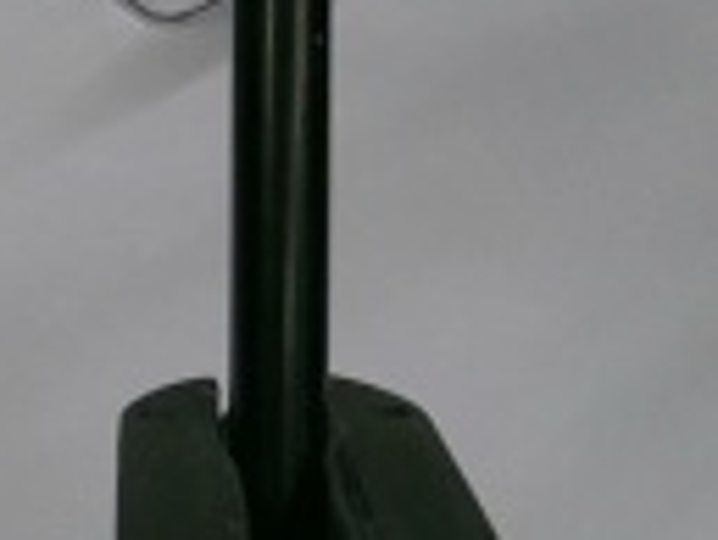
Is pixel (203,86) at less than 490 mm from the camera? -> yes
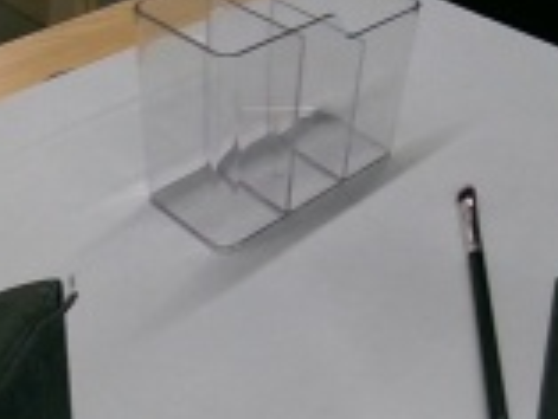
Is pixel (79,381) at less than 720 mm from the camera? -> yes
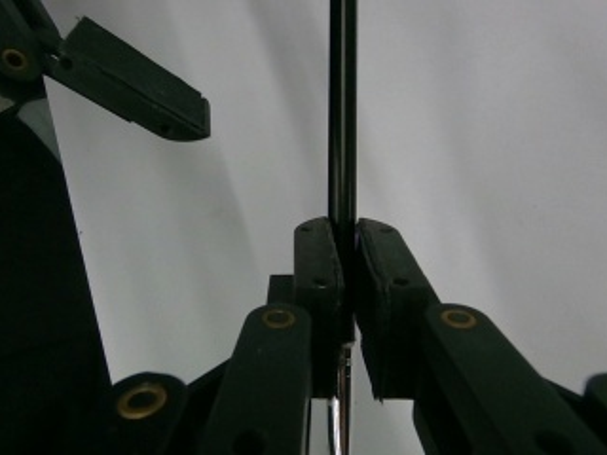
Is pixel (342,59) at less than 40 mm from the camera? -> no
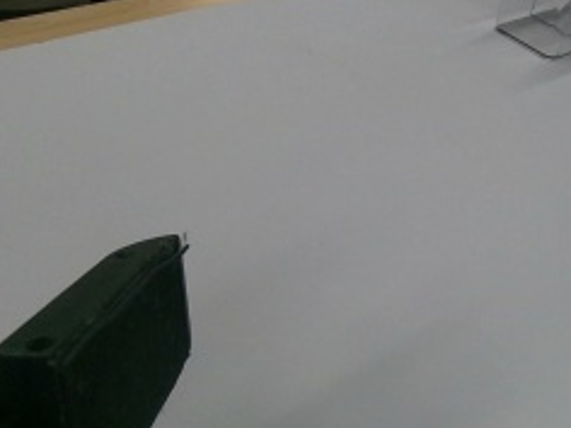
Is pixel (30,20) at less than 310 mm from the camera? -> no
